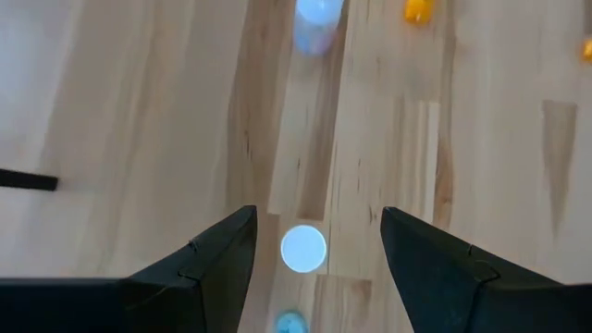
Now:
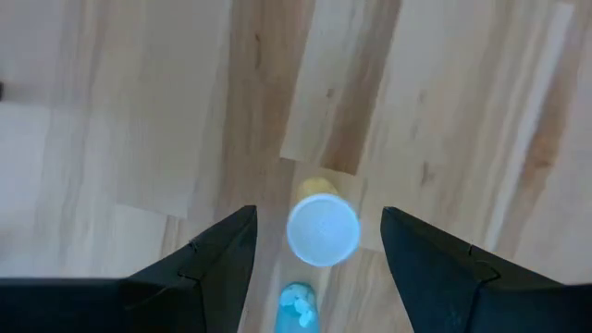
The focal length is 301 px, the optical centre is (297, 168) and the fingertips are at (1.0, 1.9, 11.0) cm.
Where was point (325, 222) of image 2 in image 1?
[306, 242]
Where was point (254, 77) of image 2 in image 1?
[245, 158]
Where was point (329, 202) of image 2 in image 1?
[308, 230]
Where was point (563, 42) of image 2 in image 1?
[439, 122]
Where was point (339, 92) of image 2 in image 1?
[305, 164]
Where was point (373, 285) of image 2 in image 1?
[348, 305]
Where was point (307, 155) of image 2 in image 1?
[287, 210]
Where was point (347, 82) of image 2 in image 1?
[309, 156]
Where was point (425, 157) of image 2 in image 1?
[369, 203]
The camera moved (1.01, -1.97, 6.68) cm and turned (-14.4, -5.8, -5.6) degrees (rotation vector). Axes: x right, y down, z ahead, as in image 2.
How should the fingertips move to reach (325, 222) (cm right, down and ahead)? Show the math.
In image 1: (306, 242)
Lens distortion: small
Corrected for the turn = (306, 242) rotated by (14.4, 5.8, 5.6) degrees = (333, 167)
Parallax in y = 167 - 222 = -55 px
Pixels from centre = 167 - 168 = -1 px
Depth = (focal length * move down - pixels from centre * move ahead) / parallax = (301 * (-1.97) - (-1) * 6.68) / (-55) = (-592.97 - (-6.68)) / (-55) = -586.29 / (-55) = 10.7 cm
Right of the camera = (x - centre x) * depth / focal length = (325 - 297) * 10.7 / 301 = 1.0 cm
Down from the camera = (y - centre y) * depth / focal length = (222 - 168) * 10.7 / 301 = 1.9 cm
From the fingertips = (right, down, depth) - fingertips = (1.0, 1.9, 10.7) - (1.0, 1.9, 11.0) = (0.0, 0.0, -0.3) cm
Would closing now pinch that exact spot? yes
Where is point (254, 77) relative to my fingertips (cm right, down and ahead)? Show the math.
In image 1: (245, 158)
Lens distortion: small
Corrected for the turn = (245, 158) rotated by (14.4, 5.8, 5.6) degrees = (280, 77)
Parallax in x = 280 - 254 = 26 px
Pixels from centre = 280 - 297 = -17 px
Depth = (focal length * move right - pixels from centre * move ahead) / parallax = (301 * 1.01 - (-17) * 6.68) / 26 = (304.01 - (-113.56)) / 26 = 417.57 / 26 = 16.1 cm
Right of the camera = (x - centre x) * depth / focal length = (254 - 297) * 16.1 / 301 = -2.3 cm
Down from the camera = (y - centre y) * depth / focal length = (77 - 168) * 16.1 / 301 = -4.9 cm
From the fingertips = (right, down, depth) - fingertips = (-2.3, -4.9, 16.1) - (1.0, 1.9, 11.0) = (-3.3, -6.8, 5.1) cm
Would closing now pinch that exact spot? no
